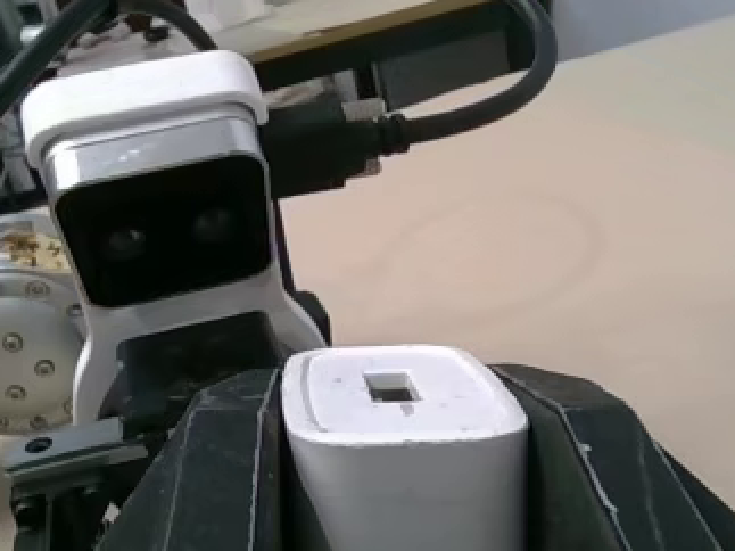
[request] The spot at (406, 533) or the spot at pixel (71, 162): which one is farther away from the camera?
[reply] The spot at pixel (71, 162).
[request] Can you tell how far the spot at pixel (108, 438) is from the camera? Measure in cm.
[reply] 17 cm.
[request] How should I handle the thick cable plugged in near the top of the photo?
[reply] Hold it by its connector rather than pulling on the cable, and avoid bending it sharply.
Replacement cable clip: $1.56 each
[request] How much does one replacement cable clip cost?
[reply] One replacement cable clip costs $1.56.
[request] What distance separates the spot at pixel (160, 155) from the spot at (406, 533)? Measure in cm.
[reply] 11 cm.
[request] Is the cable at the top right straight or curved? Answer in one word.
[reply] Curved
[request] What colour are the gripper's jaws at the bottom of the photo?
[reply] The gripper's jaws are black.
